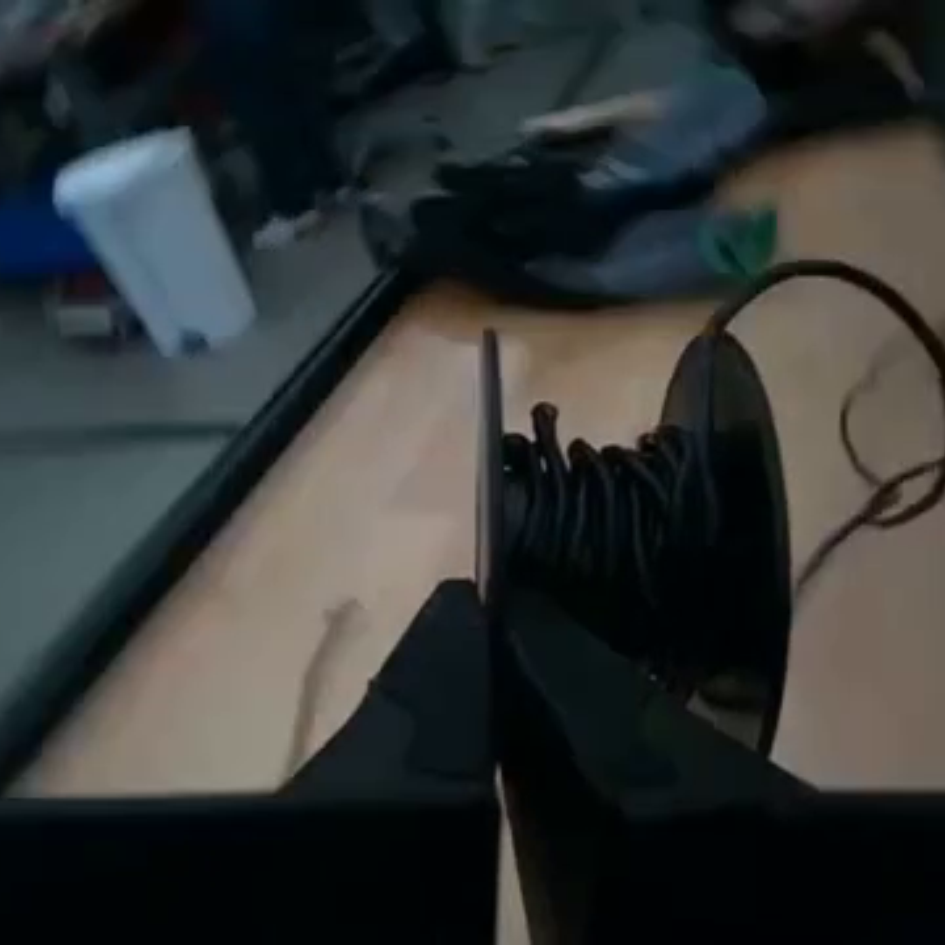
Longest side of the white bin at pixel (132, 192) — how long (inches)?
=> About 25.4 in.
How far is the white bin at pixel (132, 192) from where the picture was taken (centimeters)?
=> About 244.3 cm.
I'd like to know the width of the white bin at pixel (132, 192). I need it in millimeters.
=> About 384 mm.
